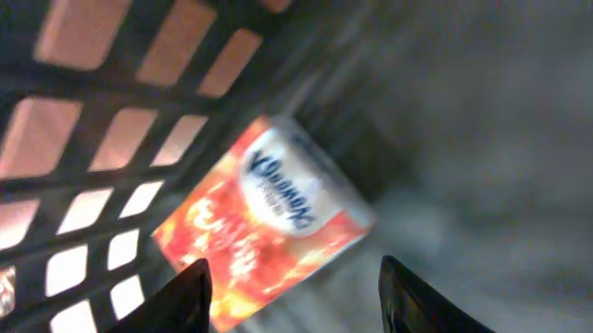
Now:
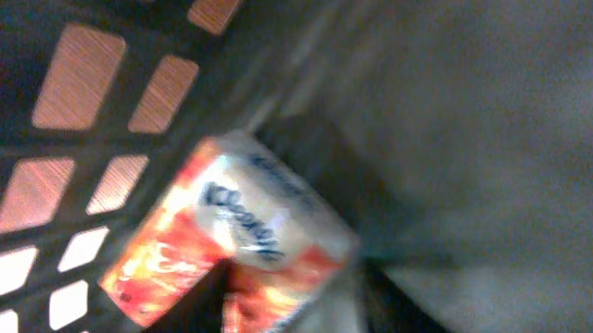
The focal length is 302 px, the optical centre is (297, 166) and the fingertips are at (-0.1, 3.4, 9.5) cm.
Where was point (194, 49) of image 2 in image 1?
[261, 24]
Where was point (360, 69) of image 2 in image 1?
[399, 51]
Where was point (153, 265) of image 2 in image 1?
[199, 221]
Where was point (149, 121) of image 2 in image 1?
[213, 87]
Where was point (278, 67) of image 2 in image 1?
[327, 43]
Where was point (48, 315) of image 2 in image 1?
[107, 256]
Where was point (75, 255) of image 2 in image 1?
[135, 203]
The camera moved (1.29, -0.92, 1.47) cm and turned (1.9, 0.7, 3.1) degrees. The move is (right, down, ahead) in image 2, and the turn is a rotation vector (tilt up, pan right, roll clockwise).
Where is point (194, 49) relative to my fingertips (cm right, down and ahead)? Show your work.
Match in image 1: (261, 24)
Lens distortion: small
With the camera's turn undone = (261, 24) rotated by (-1.9, -0.7, -3.1) degrees = (251, 38)
Disparity in x = 251 - 194 = 57 px
Pixels from centre = 251 - 297 = -46 px
Depth = (focal length * move right - pixels from centre * move ahead) / disparity = (302 * 1.29 - (-46) * 1.47) / 57 = (389.58 - (-67.62)) / 57 = 457.2 / 57 = 8.0 cm
Right of the camera = (x - centre x) * depth / focal length = (194 - 297) * 8.0 / 302 = -2.7 cm
Down from the camera = (y - centre y) * depth / focal length = (49 - 166) * 8.0 / 302 = -3.1 cm
Offset = (right, down, depth) - fingertips = (-2.7, -3.1, 8.0) - (-0.1, 3.4, 9.5) = (-2.6, -6.5, -1.5) cm
Between the fingers? no
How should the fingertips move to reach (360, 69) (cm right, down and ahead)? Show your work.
Match in image 1: (399, 51)
Lens distortion: small
With the camera's turn undone = (399, 51) rotated by (-1.9, -0.7, -3.1) degrees = (388, 58)
Disparity in x = 388 - 360 = 28 px
Pixels from centre = 388 - 297 = 91 px
Depth = (focal length * move right - pixels from centre * move ahead) / disparity = (302 * 1.29 - 91 * 1.47) / 28 = (389.58 - 133.77) / 28 = 255.81 / 28 = 9.1 cm
Right of the camera = (x - centre x) * depth / focal length = (360 - 297) * 9.1 / 302 = 1.9 cm
Down from the camera = (y - centre y) * depth / focal length = (69 - 166) * 9.1 / 302 = -2.9 cm
Offset = (right, down, depth) - fingertips = (1.9, -2.9, 9.1) - (-0.1, 3.4, 9.5) = (2.0, -6.3, -0.4) cm
Between the fingers? no
